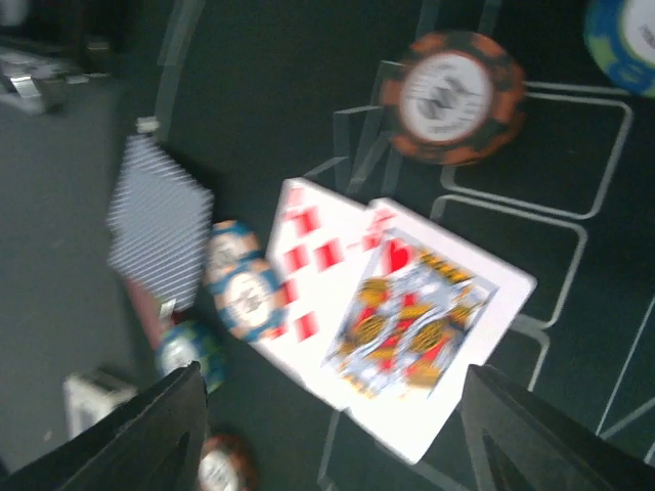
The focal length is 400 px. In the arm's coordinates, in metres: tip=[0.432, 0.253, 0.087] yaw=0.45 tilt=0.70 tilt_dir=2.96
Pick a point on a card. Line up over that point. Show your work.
Card: at (312, 253)
Going straight down, the gripper lands at: (429, 329)
Offset right in the image ≈ -0.052 m
Offset up in the image ≈ 0.026 m
Image right, in the arm's axes = (cos(yaw), sin(yaw)) = (cos(0.45), sin(0.45)) = (0.900, 0.435)
Image up, in the arm's axes = (-sin(yaw), cos(yaw)) = (-0.435, 0.900)
Move = offset right · image right + offset up · image up = -0.052 · (0.900, 0.435) + 0.026 · (-0.435, 0.900) = (-0.058, 0.001) m
Target = tip + move = (0.432, 0.253) + (-0.058, 0.001) = (0.374, 0.254) m
Length of the move = √((-0.058)² + 0.001²) = 0.058 m
Lined up before moving (within 0.02 m)? 0.058 ≥ 0.02, so no
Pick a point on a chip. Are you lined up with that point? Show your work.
Chip: at (453, 96)
Going straight down, the gripper lands at: (429, 329)
Offset right in the image ≈ 0.013 m
Offset up in the image ≈ 0.077 m
Image right, in the arm's axes = (cos(yaw), sin(yaw)) = (cos(0.45), sin(0.45)) = (0.900, 0.435)
Image up, in the arm's axes = (-sin(yaw), cos(yaw)) = (-0.435, 0.900)
Move = offset right · image right + offset up · image up = 0.013 · (0.900, 0.435) + 0.077 · (-0.435, 0.900) = (-0.022, 0.075) m
Target = tip + move = (0.432, 0.253) + (-0.022, 0.075) = (0.410, 0.328) m
Length of the move = √((-0.022)² + 0.075²) = 0.078 m
Lined up (within 0.02 m)? 0.078 ≥ 0.02, so no
